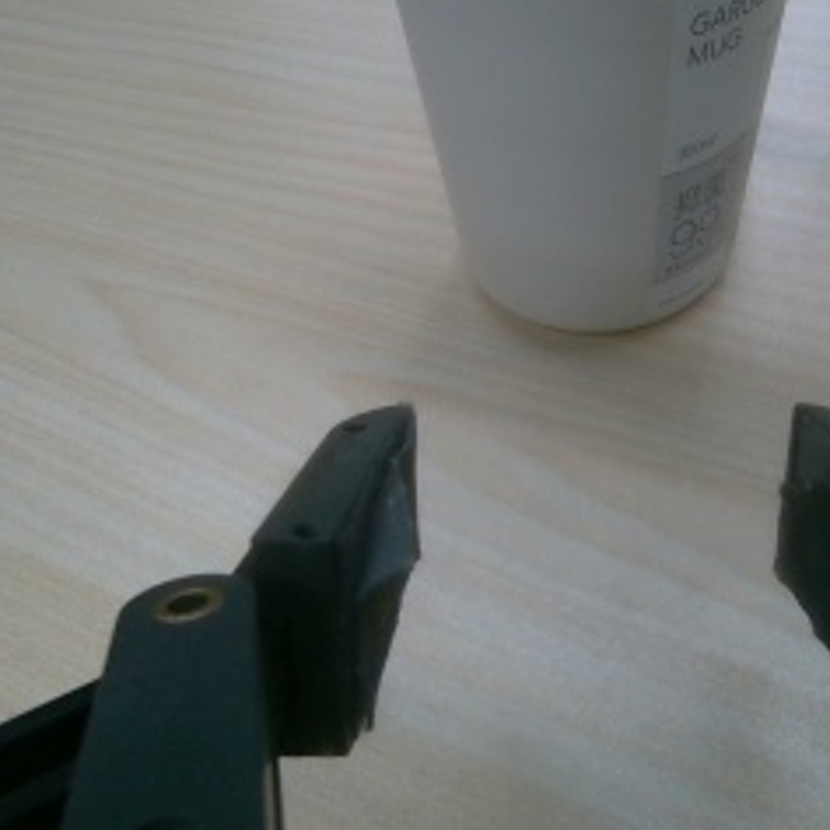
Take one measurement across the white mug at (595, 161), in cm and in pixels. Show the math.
Actual size ≈ 6.6 cm
Edges: (439, 161), (751, 161)
Size in pixels = 751 - 439 = 312 px
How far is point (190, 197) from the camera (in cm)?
23.2
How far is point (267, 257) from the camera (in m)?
0.214
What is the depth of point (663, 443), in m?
0.169
